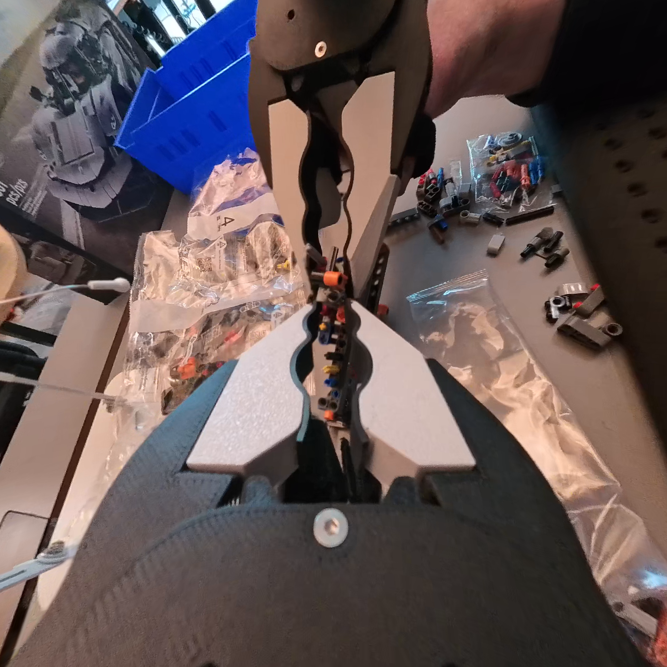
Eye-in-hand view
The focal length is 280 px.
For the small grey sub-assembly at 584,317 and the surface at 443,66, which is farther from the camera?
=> The small grey sub-assembly at 584,317.
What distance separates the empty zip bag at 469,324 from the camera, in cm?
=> 20.4 centimetres.
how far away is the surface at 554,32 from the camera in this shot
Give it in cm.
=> 17.1 centimetres.
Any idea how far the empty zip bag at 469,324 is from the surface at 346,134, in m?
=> 0.146 metres.
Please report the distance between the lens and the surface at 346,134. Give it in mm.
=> 134 millimetres.
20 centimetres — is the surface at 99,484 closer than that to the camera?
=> No.
